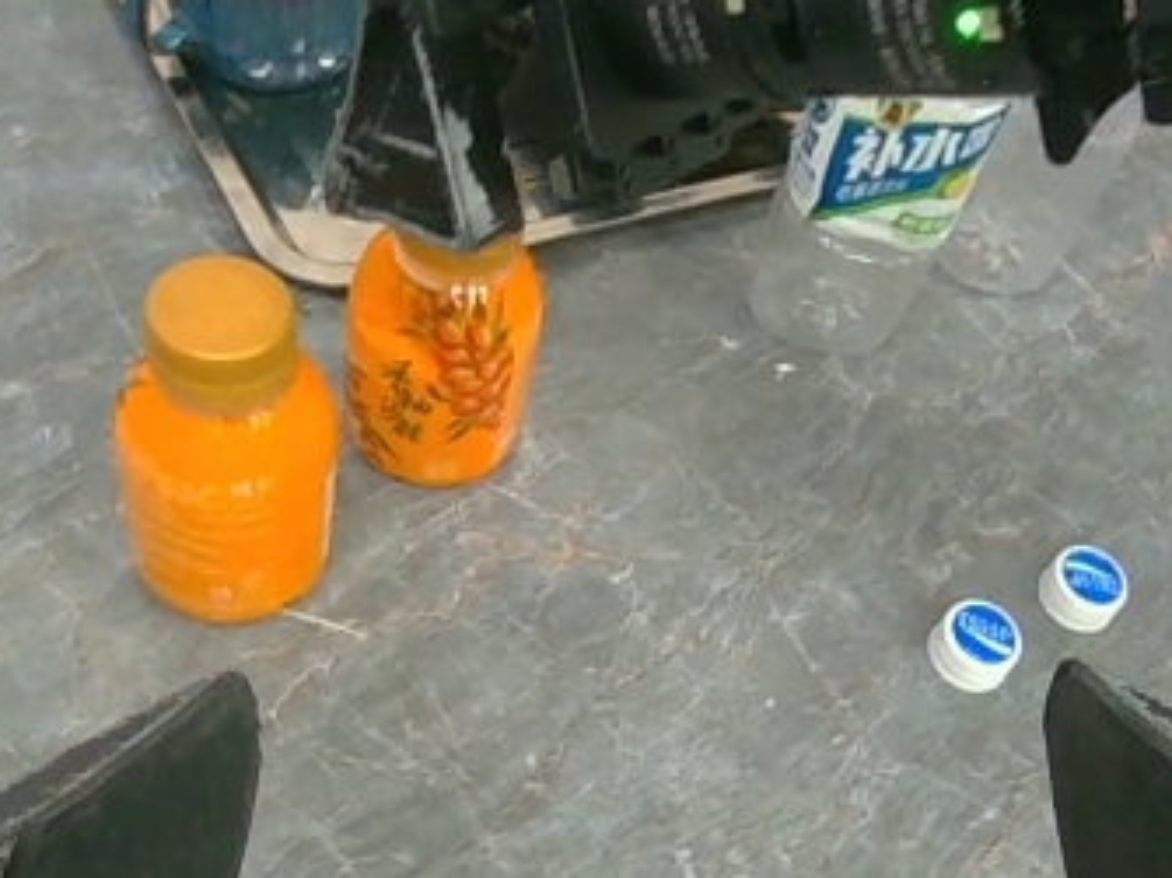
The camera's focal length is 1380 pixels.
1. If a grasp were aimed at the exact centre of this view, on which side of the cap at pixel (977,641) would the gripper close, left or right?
left
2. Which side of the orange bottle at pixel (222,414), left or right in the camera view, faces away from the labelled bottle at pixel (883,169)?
left
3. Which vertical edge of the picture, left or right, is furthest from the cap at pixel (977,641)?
left
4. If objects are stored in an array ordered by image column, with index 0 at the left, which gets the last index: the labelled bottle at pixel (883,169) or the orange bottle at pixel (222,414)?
the labelled bottle
